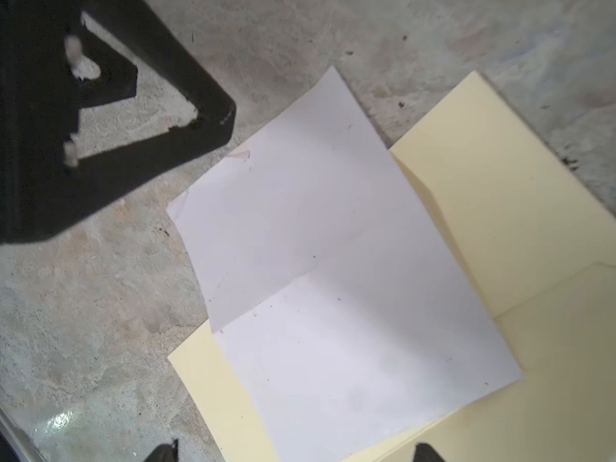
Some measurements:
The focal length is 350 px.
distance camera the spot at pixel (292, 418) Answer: About 180 millimetres.
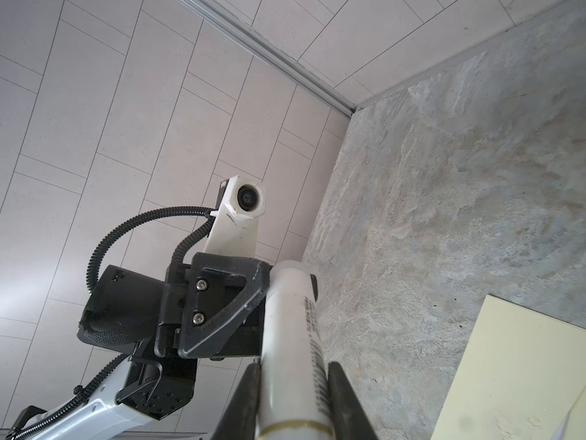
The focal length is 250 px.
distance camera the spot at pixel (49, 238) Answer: About 545 millimetres.
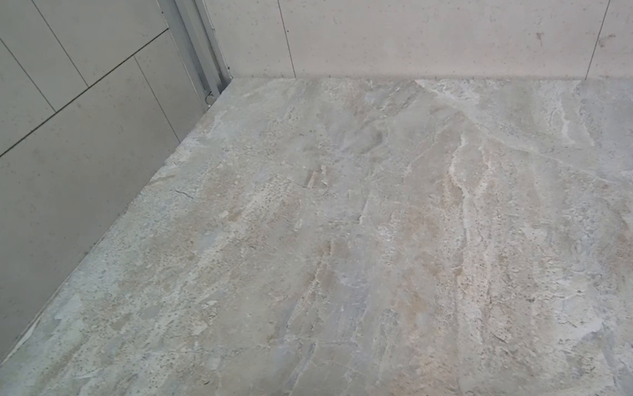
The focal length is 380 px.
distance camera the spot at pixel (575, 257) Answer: About 195 millimetres.
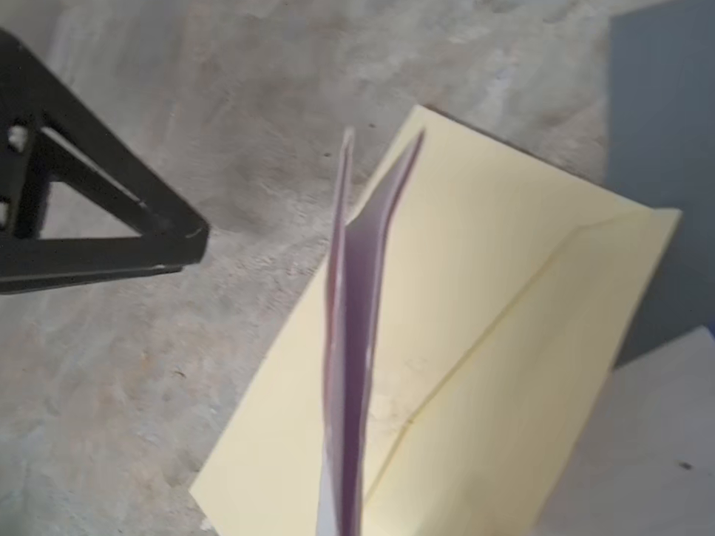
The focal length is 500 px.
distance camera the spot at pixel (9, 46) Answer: About 141 millimetres.
